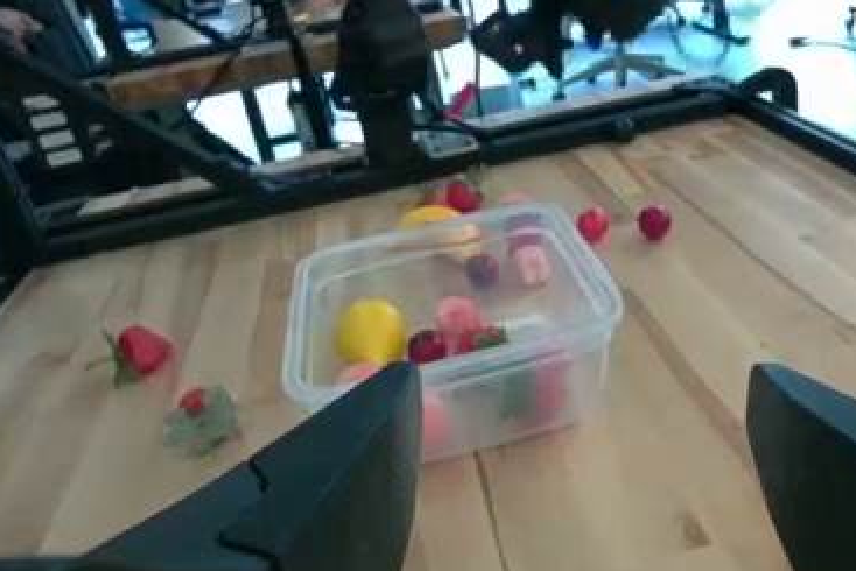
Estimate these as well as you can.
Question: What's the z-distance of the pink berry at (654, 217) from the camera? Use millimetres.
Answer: 575 mm

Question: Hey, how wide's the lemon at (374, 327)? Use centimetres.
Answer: 3.9 cm

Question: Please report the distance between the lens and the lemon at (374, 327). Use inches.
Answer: 17.3 in

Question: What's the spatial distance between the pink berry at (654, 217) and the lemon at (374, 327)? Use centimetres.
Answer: 23.9 cm

